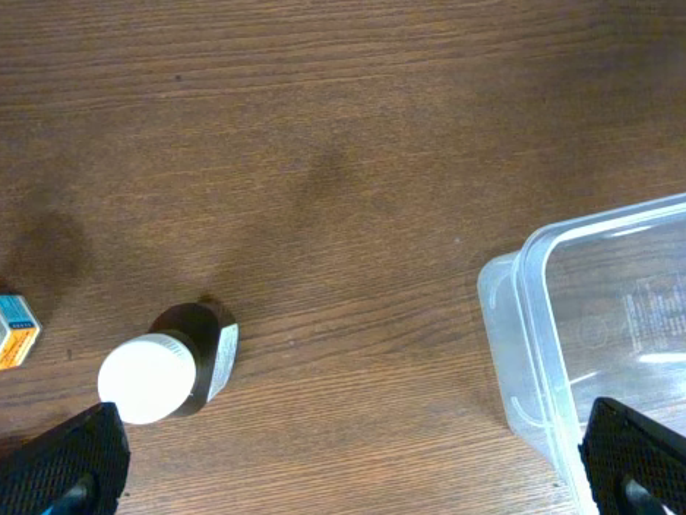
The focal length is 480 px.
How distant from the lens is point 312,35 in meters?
0.299

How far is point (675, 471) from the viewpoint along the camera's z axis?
67mm

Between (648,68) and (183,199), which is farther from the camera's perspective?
(648,68)

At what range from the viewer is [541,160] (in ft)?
0.980

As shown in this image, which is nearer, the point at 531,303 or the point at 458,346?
the point at 531,303

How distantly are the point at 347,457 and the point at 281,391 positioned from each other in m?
0.054

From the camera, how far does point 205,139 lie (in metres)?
0.290

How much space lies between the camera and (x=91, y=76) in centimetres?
29.1

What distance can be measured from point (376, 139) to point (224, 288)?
5.10 inches

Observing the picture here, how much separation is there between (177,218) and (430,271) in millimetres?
155

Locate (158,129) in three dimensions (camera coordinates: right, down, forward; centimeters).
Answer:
(-11.1, -7.7, 28.9)

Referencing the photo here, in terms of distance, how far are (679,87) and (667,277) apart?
5.07 inches

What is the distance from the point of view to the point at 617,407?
84mm

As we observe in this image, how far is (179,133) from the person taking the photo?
0.950 feet

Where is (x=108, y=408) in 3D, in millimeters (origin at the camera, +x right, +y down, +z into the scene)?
(-45, 29, 92)

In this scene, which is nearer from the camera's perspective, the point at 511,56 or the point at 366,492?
the point at 366,492

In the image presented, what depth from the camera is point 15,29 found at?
0.955 ft
